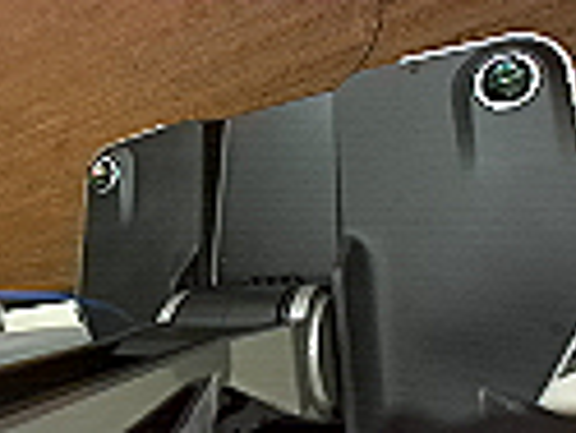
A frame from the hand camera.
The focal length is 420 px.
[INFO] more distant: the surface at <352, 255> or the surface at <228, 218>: surface at <228, 218>
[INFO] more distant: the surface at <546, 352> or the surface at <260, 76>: surface at <260, 76>
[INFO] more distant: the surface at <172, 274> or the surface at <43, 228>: surface at <43, 228>
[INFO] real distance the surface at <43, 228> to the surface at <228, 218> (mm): 815
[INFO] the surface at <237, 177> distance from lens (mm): 553
